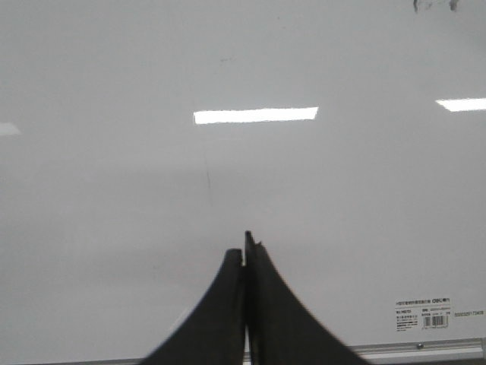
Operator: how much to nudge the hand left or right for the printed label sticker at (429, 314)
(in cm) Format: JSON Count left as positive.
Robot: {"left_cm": -15.8}
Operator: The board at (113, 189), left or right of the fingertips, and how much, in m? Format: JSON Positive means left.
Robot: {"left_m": 0.108}
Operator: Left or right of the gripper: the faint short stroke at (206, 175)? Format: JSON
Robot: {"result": "left"}
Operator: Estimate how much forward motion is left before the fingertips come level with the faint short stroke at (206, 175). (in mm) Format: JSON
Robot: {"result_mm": 190}
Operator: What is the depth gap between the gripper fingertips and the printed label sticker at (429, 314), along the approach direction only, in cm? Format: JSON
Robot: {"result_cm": 16.5}
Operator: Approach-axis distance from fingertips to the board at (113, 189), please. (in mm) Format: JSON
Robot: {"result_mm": 184}
